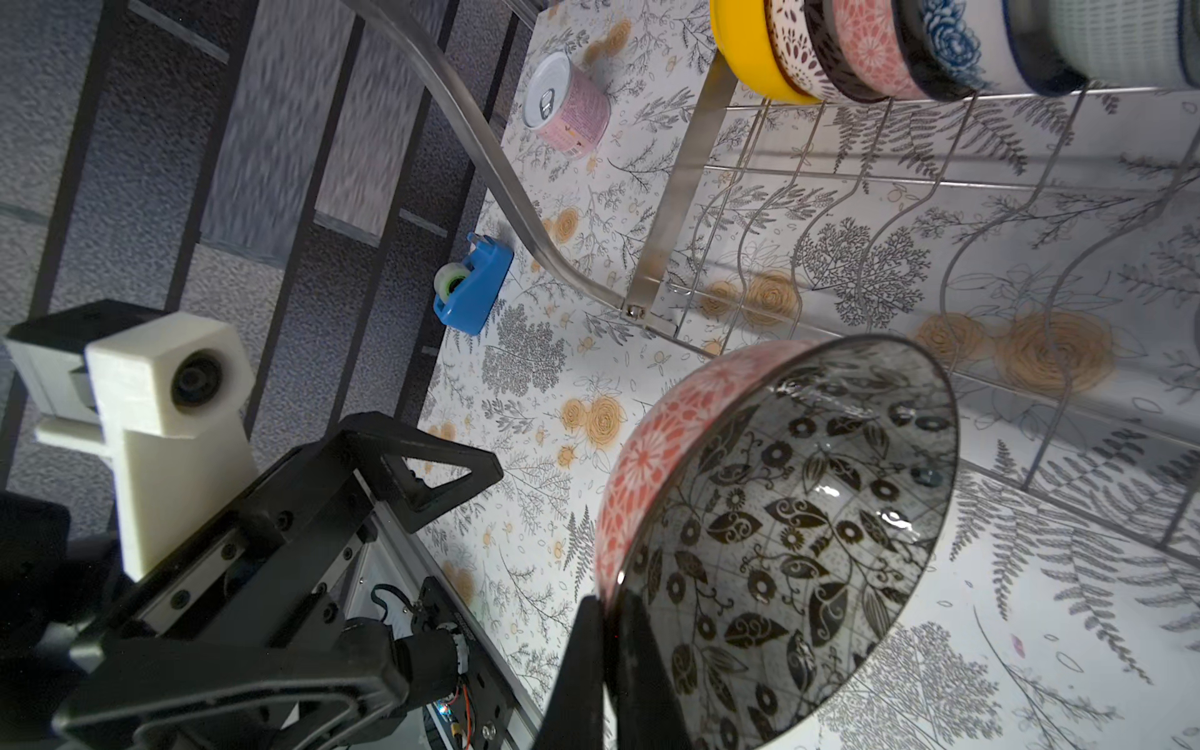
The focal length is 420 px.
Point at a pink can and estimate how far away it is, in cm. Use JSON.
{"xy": [564, 100], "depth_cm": 41.9}
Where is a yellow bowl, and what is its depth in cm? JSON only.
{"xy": [744, 58], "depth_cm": 23.7}
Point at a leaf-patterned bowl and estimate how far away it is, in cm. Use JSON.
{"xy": [772, 566], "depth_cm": 15.1}
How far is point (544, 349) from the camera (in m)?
0.464
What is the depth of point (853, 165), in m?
0.282
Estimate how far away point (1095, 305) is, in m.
0.197
